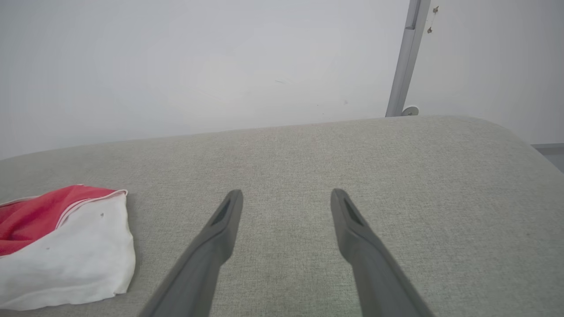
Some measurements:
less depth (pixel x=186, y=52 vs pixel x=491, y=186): pixel x=491, y=186
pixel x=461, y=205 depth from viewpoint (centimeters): 22.9
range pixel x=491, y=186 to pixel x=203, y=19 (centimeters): 52.3
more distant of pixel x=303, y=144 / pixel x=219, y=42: pixel x=219, y=42
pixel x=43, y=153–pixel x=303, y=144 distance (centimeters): 52.6
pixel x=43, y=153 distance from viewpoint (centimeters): 42.3
